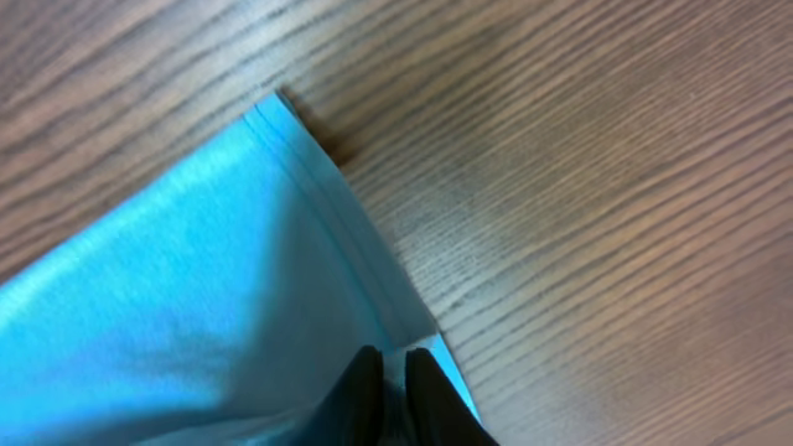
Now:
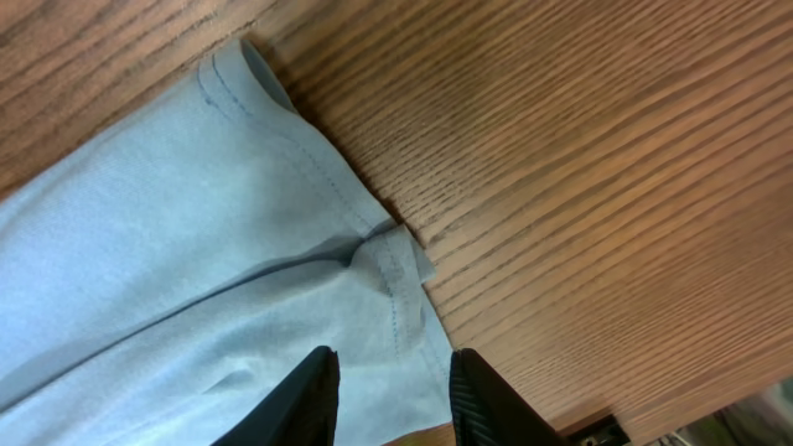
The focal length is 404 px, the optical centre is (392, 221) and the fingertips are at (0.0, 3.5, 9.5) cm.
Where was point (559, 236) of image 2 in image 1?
[567, 302]
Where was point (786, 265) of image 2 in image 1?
[789, 330]
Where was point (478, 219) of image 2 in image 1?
[494, 288]
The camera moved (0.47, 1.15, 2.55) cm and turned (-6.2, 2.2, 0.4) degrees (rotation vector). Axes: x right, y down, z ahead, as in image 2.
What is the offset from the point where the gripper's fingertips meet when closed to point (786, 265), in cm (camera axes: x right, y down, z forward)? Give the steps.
Same point in image 1: (789, 330)
Lens distortion: small
Without the rotation = (789, 330) rotated by (6.2, -2.2, -0.4) degrees = (752, 279)
Parallax in x = 752 - 786 = -34 px
Pixels from centre = 752 - 392 = 360 px
Depth = (focal length * move right - pixels from centre * move ahead) / parallax = (404 * 0.47 - 360 * 2.55) / (-34) = (189.88 - 918) / (-34) = -728.12 / (-34) = 21.4 cm
Right of the camera ~ 21.1 cm
Down from the camera ~ 2.4 cm
From the fingertips = (right, down, depth) - fingertips = (21.1, 2.4, 21.4) - (0.0, 3.5, 9.5) = (21.1, -1.1, 11.9) cm
Between the fingers? no
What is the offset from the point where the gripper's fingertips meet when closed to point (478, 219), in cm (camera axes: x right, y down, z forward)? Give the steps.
Same point in image 1: (494, 288)
Lens distortion: small
Without the rotation = (494, 288) rotated by (6.2, -2.2, -0.4) degrees = (477, 243)
Parallax in y = 243 - 219 = 24 px
Pixels from centre = 243 - 221 = 22 px
Depth = (focal length * move down - pixels from centre * move ahead) / parallax = (404 * 1.15 - 22 * 2.55) / 24 = (464.6 - 56.1) / 24 = 408.5 / 24 = 17.0 cm
Right of the camera = (x - centre x) * depth / focal length = (478 - 392) * 17.0 / 404 = 3.6 cm
Down from the camera = (y - centre y) * depth / focal length = (219 - 221) * 17.0 / 404 = -0.1 cm
From the fingertips = (right, down, depth) - fingertips = (3.6, -0.1, 17.0) - (0.0, 3.5, 9.5) = (3.6, -3.6, 7.5) cm
Between the fingers? no
